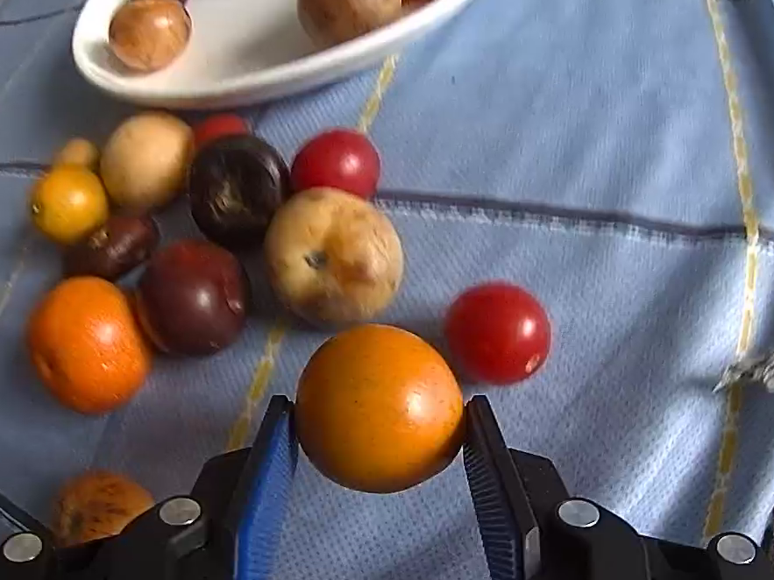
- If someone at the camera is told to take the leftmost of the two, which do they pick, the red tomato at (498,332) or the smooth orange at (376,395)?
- The smooth orange.
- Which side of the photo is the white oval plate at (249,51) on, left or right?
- Left.
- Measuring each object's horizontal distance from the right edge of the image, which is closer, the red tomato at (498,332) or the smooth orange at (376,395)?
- The red tomato.
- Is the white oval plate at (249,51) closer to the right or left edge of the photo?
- Left.
